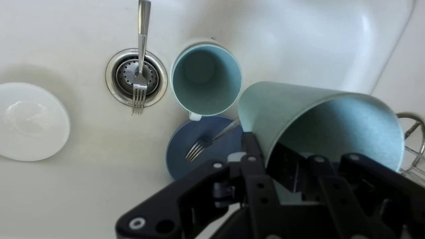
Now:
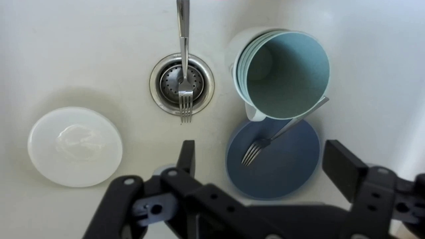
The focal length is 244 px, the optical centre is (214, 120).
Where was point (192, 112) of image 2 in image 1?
[144, 105]
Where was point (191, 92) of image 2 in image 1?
[145, 86]
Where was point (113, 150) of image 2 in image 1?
[61, 129]
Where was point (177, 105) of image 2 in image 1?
[131, 97]
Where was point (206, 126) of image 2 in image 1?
[156, 120]
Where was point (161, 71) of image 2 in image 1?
[118, 62]
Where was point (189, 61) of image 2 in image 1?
[146, 58]
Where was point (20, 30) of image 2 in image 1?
out of view
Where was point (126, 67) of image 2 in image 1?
[84, 54]
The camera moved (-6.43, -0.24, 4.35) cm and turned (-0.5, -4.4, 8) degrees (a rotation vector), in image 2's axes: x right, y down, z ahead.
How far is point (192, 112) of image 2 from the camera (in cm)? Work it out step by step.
Same point in image 1: (144, 105)
Lens distortion: small
Without the rotation = (144, 105) rotated by (0.5, 4.4, -8) degrees = (162, 112)
Parallax in x = 162 - 192 = -30 px
Pixels from centre = 162 - 214 = -52 px
Depth = (focal length · move right - pixels from centre · move ahead) / parallax = (244 · (-6.43) - (-52) · 4.35) / (-30) = (-1568.92 - (-226.2)) / (-30) = -1342.72 / (-30) = 44.8 cm
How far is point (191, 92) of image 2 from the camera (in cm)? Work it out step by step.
Same point in image 1: (145, 86)
Lens distortion: small
Without the rotation = (145, 86) rotated by (0.5, 4.4, -8) degrees = (161, 93)
Parallax in x = 161 - 191 = -30 px
Pixels from centre = 161 - 214 = -53 px
Depth = (focal length · move right - pixels from centre · move ahead) / parallax = (244 · (-6.43) - (-53) · 4.35) / (-30) = (-1568.92 - (-230.55)) / (-30) = -1338.37 / (-30) = 44.6 cm
